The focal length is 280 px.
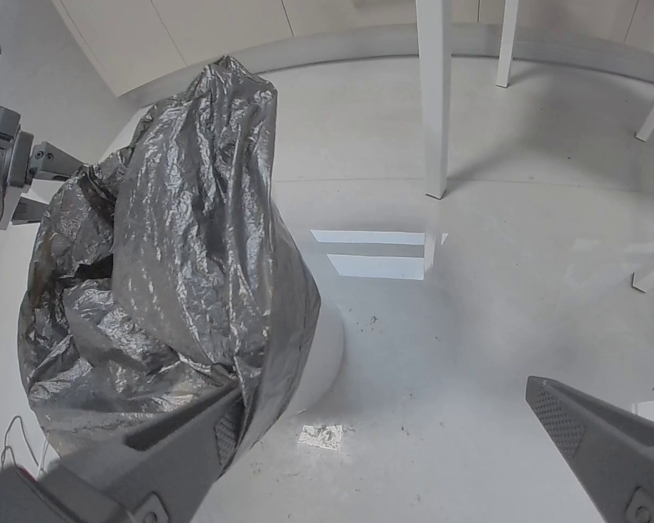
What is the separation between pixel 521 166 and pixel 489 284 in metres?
0.226

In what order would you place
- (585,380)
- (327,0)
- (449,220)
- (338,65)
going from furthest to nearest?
(338,65), (327,0), (449,220), (585,380)

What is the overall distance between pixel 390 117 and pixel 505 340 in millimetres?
455

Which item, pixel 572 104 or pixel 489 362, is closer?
pixel 489 362

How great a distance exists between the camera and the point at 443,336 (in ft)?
0.990

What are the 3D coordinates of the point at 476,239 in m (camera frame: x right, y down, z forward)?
(0.200, -0.028, 0.339)

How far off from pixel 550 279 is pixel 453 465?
254 millimetres

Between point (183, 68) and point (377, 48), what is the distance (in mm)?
610

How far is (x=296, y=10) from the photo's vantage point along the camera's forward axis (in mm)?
524

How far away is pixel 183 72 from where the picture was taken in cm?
77.0

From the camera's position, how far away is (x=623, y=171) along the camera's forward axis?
0.963 ft

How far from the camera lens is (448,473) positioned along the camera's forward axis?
236 mm

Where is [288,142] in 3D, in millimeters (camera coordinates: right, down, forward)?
(-87, -242, 552)

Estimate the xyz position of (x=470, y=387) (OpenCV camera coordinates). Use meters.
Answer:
(0.153, 0.144, 0.267)

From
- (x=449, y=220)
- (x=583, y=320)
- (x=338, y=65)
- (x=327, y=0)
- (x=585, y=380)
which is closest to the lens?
(x=585, y=380)

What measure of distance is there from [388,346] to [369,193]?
23.8 centimetres

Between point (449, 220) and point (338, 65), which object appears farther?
point (338, 65)

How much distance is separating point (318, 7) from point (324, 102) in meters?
0.241

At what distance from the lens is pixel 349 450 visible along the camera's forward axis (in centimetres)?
28.0

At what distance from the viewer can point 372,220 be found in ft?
1.326

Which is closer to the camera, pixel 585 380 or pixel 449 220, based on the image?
pixel 585 380

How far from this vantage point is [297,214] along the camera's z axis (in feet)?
1.492

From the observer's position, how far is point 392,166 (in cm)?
44.2
